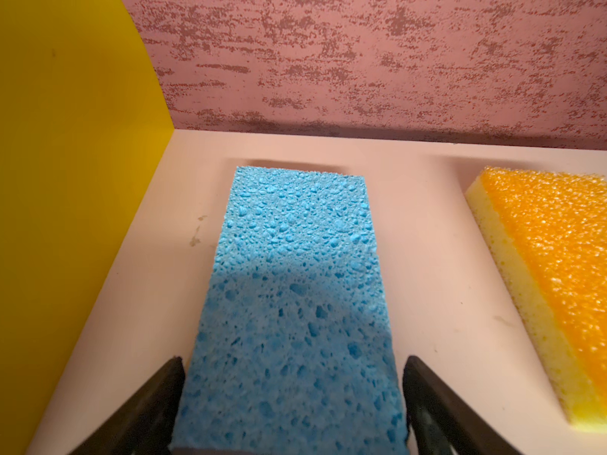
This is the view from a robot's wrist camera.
Compared with the jaws, the yellow sponge at (574, 248) is off to the right.
Looking through the wrist camera, the vertical separation between the gripper's forward line and the yellow sponge at (574, 248) is one inch up.
Straight-line range from the fingertips to the blue sponge at (301, 237): two inches.
